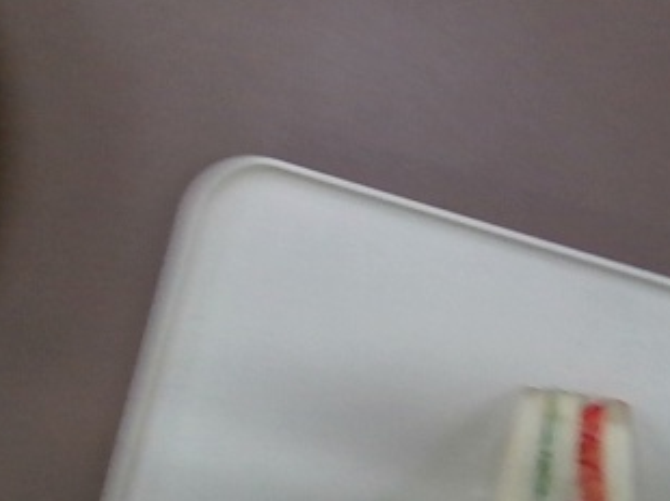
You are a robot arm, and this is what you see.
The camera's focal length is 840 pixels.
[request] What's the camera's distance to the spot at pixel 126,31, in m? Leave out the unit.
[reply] 0.39
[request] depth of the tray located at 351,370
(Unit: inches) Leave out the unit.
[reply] 15
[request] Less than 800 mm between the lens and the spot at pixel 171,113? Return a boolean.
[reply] true
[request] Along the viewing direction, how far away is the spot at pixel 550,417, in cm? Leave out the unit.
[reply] 36
